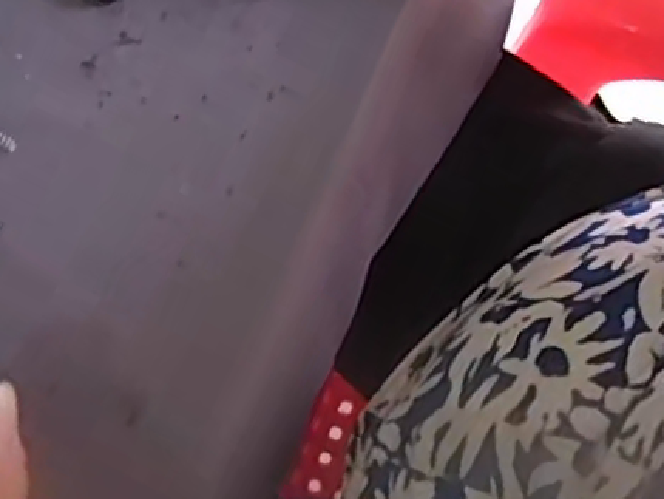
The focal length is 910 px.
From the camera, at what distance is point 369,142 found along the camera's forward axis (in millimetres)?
354

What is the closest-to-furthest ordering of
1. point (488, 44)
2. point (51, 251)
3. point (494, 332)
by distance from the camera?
point (51, 251)
point (494, 332)
point (488, 44)

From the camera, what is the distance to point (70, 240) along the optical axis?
314mm

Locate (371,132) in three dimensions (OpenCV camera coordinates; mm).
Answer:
(15, -46, 354)

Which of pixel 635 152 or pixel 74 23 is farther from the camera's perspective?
pixel 635 152

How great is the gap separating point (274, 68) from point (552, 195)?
0.158 m

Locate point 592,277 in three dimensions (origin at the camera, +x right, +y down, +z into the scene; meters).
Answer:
(0.096, 0.010, 0.347)

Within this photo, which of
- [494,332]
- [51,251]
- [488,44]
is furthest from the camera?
[488,44]

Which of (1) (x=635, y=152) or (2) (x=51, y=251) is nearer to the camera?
(2) (x=51, y=251)

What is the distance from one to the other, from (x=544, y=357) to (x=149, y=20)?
7.50 inches

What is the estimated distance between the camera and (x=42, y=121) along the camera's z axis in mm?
326

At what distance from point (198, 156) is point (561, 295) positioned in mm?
143

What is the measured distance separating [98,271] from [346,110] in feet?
0.365

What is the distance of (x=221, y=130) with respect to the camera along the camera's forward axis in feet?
1.091

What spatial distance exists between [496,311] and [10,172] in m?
0.189

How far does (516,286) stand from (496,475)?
0.281ft

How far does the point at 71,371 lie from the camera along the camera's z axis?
296mm

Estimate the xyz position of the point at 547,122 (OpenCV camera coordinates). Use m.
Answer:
(0.100, -0.059, 0.432)

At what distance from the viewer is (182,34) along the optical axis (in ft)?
1.130

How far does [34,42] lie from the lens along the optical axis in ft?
1.101

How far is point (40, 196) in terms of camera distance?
31.8cm

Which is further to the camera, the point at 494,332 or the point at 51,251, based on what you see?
the point at 494,332

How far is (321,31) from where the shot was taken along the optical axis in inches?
13.72
